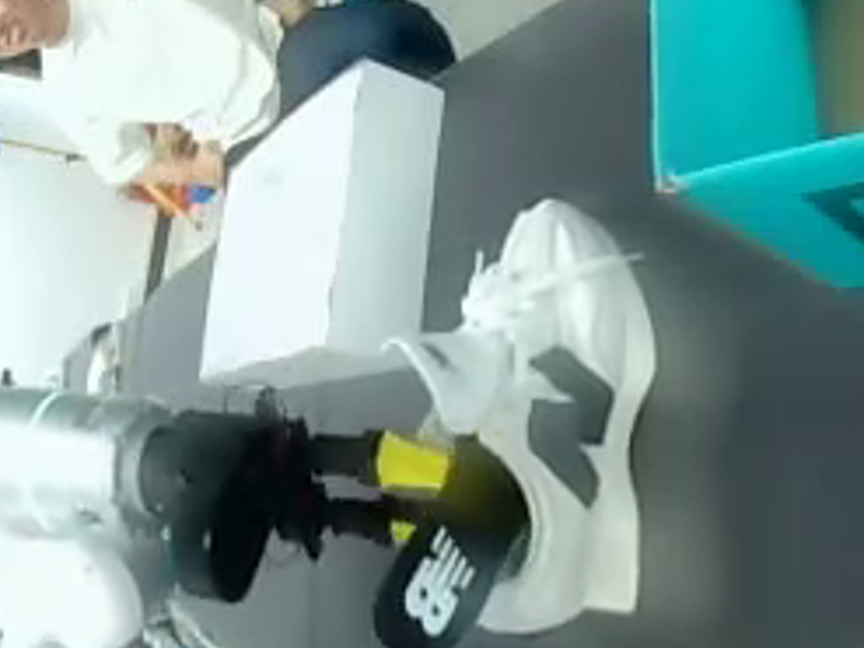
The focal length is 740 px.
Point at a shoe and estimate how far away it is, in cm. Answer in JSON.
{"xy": [543, 373], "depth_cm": 44.9}
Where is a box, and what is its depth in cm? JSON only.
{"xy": [327, 215], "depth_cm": 64.9}
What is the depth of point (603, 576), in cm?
45.7
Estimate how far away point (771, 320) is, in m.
0.414
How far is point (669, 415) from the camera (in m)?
0.464
